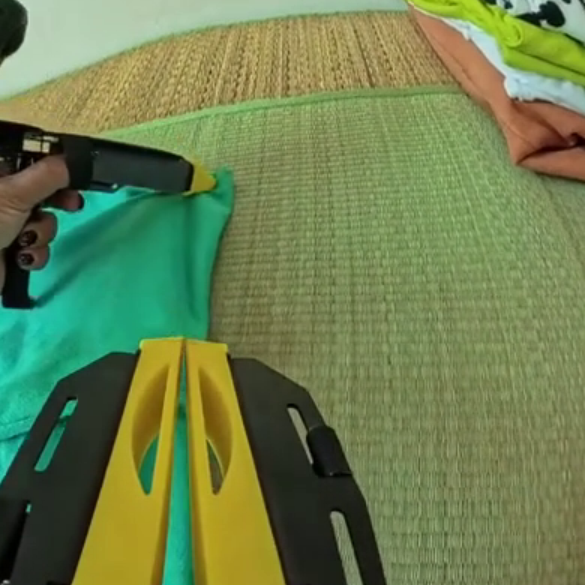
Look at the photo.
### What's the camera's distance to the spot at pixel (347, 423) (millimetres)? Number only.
219

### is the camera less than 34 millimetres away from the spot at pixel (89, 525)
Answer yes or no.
no

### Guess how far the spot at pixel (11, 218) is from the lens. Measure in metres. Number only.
0.223

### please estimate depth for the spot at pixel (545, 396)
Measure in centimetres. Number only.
21.5

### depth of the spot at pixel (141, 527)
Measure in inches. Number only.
2.4

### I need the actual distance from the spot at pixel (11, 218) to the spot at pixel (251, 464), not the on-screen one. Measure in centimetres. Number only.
23.6

